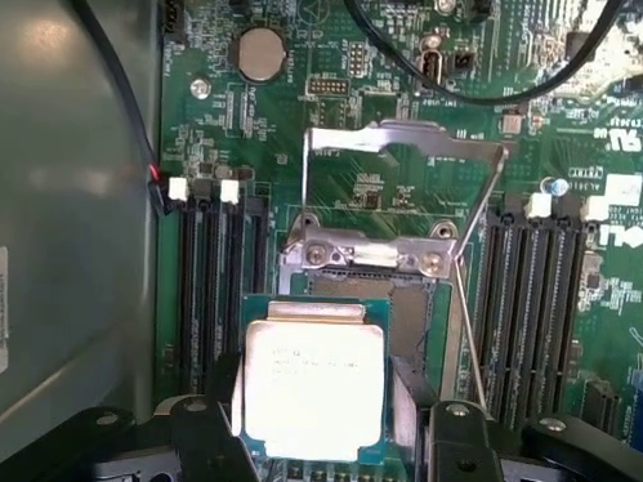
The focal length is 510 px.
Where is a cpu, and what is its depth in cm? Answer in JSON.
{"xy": [315, 376], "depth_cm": 13.8}
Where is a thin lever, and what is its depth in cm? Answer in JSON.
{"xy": [470, 338], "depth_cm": 18.7}
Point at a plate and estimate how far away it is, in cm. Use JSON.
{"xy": [405, 139], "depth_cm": 15.2}
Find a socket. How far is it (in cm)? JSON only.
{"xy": [412, 330], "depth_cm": 20.6}
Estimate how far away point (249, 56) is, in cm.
19.9
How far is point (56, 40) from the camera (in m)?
0.133
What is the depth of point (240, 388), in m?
0.131
